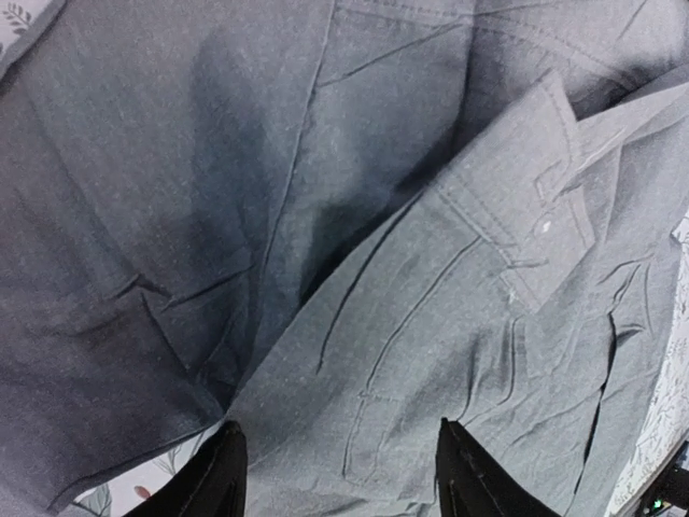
**The spot at (x=323, y=228) or the spot at (x=433, y=214): which one is nearer the camera?**
The spot at (x=433, y=214), I think.

**How much extra depth does the spot at (x=455, y=205) have over the spot at (x=111, y=466)?**
Roughly 1.4 in farther from the camera.

**Tell me the distance from the viewpoint to the spot at (x=139, y=47).**
Its depth is about 4.3 in.

**Estimate how far the spot at (x=323, y=228) lies from the spot at (x=139, y=47) in the physical scene.**
They're about 4.0 in apart.

**Which is at a greater distance from the camera, the spot at (x=262, y=99) or the spot at (x=551, y=303)?**
The spot at (x=551, y=303) is deeper.

